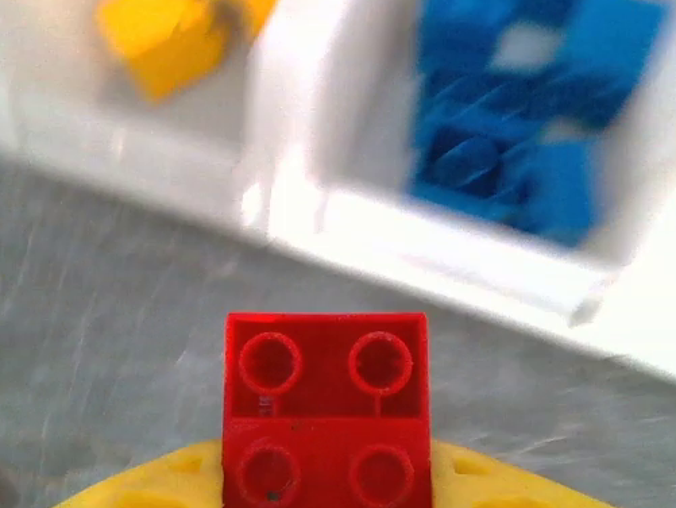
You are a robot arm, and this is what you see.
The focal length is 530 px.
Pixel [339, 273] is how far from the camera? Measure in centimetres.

21.0 centimetres

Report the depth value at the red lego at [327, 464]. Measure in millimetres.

71 millimetres

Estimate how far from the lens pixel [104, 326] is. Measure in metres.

0.211 metres

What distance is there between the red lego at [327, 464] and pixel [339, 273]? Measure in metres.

0.141 metres

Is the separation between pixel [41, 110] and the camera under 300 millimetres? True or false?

true

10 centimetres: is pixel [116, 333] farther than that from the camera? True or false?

true

